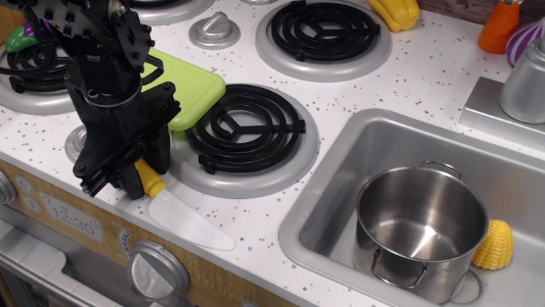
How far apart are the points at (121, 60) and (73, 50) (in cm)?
2.9
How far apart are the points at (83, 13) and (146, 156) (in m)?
0.191
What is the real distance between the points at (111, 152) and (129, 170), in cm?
2.4
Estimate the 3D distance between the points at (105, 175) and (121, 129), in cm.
3.9
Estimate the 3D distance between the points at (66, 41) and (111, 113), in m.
0.055
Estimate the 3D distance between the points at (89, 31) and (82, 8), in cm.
3.5
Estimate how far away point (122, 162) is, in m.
0.427
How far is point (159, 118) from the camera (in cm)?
45.0
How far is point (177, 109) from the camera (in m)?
0.469
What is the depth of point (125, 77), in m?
0.380
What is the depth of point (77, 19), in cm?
31.6
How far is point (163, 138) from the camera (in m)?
0.453
